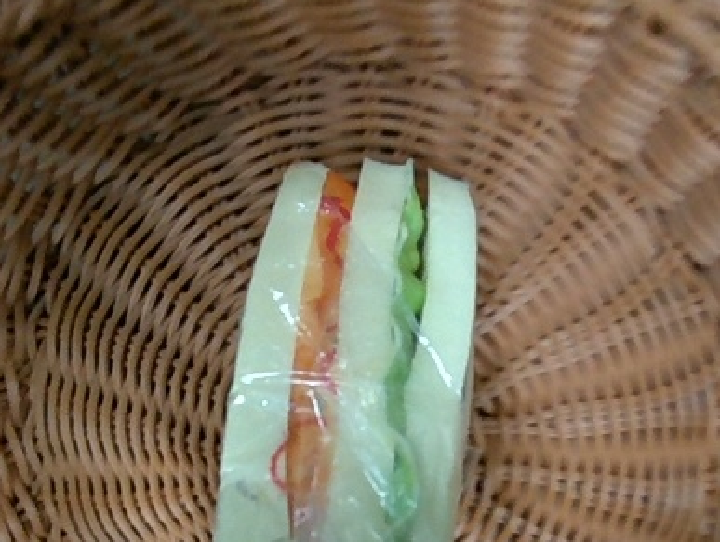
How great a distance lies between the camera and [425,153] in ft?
0.688

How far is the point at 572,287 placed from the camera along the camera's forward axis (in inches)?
8.02

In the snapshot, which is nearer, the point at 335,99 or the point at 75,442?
the point at 335,99

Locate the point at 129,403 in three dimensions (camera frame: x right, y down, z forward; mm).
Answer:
(-71, 41, 231)

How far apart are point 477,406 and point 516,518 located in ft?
0.121

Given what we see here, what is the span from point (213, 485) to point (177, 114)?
4.42 inches

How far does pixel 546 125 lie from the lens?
201 mm

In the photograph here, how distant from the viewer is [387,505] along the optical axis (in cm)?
13.7

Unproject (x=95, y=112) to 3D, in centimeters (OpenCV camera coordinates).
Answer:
(-7.2, -4.3, 20.8)

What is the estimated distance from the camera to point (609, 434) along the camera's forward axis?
206mm

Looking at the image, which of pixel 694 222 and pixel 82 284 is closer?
pixel 694 222

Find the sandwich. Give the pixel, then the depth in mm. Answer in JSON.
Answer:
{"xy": [348, 462], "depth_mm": 139}

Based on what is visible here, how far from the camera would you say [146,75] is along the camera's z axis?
205mm

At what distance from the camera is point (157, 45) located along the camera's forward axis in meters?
0.198

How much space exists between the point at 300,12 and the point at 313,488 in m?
0.124

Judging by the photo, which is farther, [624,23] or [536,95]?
[536,95]

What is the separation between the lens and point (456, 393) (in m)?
0.148

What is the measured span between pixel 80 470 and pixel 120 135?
0.105m
